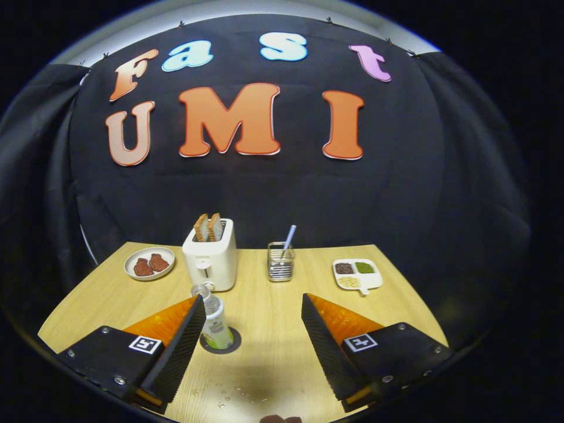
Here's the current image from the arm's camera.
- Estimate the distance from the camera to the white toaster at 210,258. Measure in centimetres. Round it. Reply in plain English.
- Roughly 41 cm from the viewpoint.
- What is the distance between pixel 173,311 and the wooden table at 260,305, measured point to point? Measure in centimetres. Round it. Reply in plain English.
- About 39 cm.
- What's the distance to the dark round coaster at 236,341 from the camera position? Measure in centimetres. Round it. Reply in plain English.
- Close to 31 cm.
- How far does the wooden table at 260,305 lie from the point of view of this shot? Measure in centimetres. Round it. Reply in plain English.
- Close to 44 cm.
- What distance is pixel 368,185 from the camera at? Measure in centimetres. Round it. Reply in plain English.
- Its depth is about 67 cm.
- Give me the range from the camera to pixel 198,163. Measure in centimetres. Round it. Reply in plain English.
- I'd say 61 cm.
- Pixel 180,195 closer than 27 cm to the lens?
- no
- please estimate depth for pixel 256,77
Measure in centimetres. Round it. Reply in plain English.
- Maybe 51 cm.
